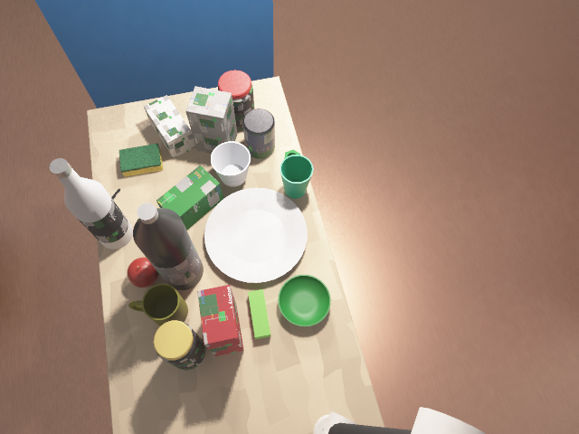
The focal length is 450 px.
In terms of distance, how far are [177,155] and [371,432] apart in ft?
2.709

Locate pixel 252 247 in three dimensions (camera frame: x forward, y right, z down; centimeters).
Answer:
(102.8, -8.3, 6.9)

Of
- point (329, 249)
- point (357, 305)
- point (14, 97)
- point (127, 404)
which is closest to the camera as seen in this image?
point (127, 404)

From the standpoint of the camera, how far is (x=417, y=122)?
1.944 m

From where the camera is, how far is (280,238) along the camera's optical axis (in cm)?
103.9

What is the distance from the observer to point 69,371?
1499 millimetres

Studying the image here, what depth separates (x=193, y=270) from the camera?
0.925 meters

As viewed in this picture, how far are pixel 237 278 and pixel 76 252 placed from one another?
96.0 centimetres

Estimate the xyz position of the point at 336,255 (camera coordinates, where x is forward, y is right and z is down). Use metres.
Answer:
(1.687, 0.173, 0.143)

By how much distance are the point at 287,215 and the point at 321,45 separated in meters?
1.330

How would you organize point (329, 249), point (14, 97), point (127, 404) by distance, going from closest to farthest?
point (127, 404)
point (329, 249)
point (14, 97)

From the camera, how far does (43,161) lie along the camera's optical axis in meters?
1.823

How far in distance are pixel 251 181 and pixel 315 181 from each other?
2.428 ft

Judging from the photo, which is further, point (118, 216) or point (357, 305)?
point (357, 305)

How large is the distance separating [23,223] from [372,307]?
1332 millimetres

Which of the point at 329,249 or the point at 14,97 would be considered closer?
the point at 329,249

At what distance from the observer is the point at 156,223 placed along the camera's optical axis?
741 millimetres

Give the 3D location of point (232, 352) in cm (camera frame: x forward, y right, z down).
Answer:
(92.7, -11.5, 27.6)

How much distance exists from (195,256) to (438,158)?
1.289 meters

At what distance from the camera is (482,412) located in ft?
4.840

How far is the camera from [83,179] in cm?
83.2

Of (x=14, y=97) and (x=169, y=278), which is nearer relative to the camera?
(x=169, y=278)

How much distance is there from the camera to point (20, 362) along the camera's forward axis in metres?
1.507
